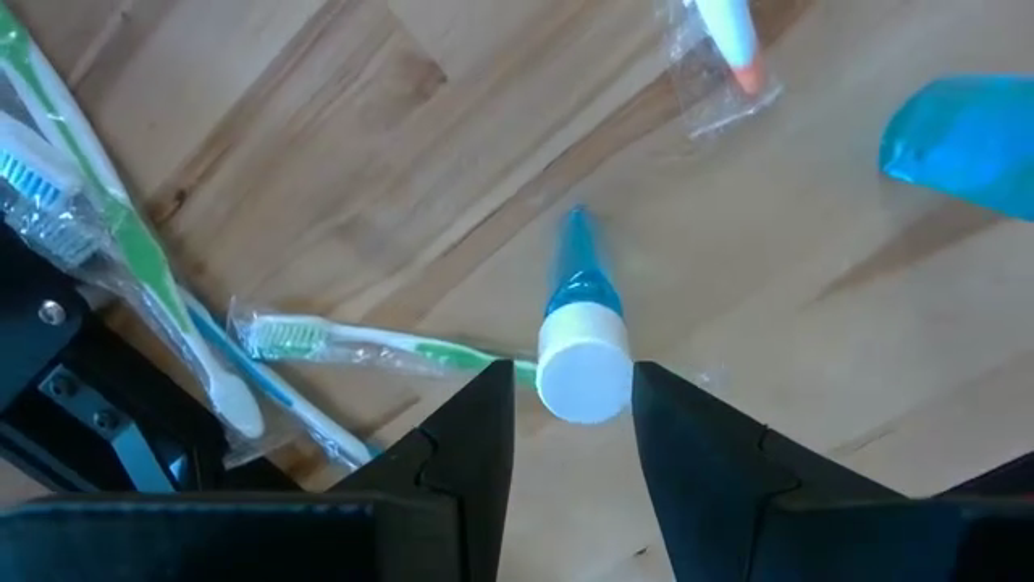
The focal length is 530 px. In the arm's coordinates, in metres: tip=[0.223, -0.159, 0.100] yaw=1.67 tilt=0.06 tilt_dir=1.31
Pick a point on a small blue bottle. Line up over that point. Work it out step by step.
Small blue bottle: at (580, 345)
Going straight down, the gripper lands at: (569, 386)
Gap right in the image ≈ 0.002 m
Gap up in the image ≈ 0.009 m
Image right, in the arm's axes = (cos(yaw), sin(yaw)) = (cos(1.67), sin(1.67)) = (-0.099, 0.995)
Image up, in the arm's axes = (-sin(yaw), cos(yaw)) = (-0.995, -0.099)
Move = gap right × image right + gap up × image up = 0.002 × (-0.099, 0.995) + 0.009 × (-0.995, -0.099) = (-0.009, 0.001) m
Target = tip + move = (0.223, -0.159) + (-0.009, 0.001) = (0.214, -0.158) m
Distance to move = √((-0.009)² + 0.001²) = 0.009 m
Already lined up (within 0.02 m)? 0.009 < 0.02, so yes
